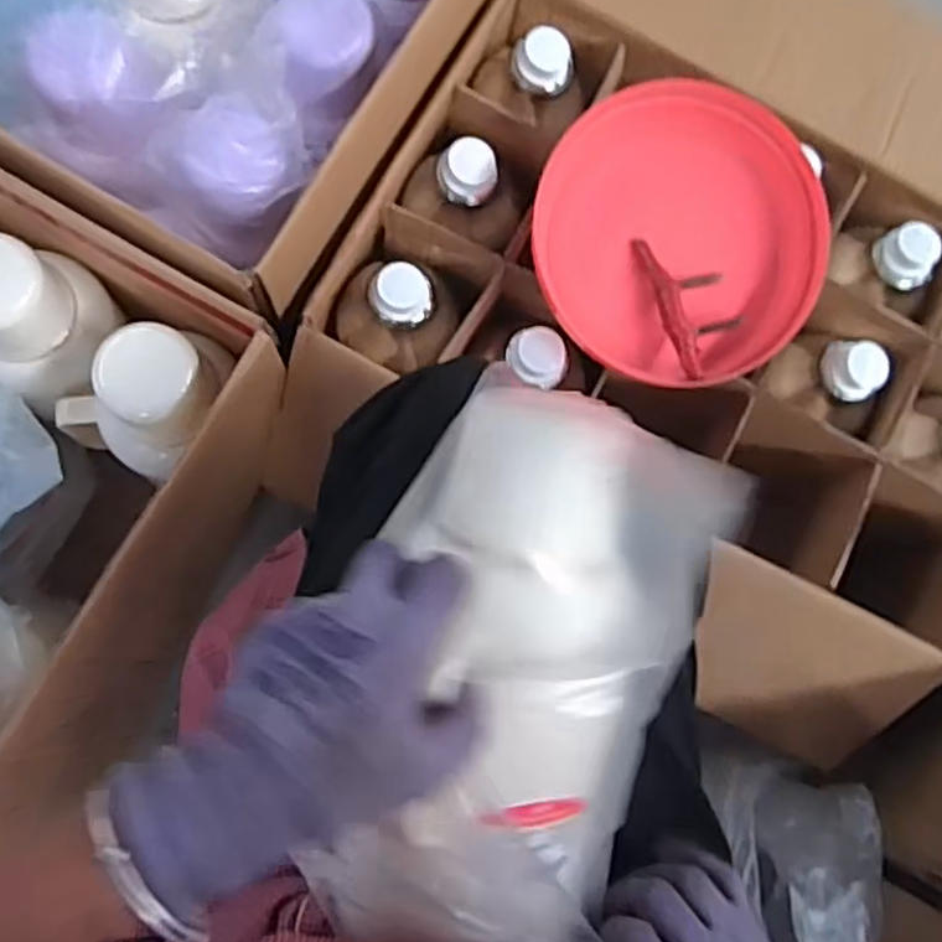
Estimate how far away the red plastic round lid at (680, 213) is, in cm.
67.5
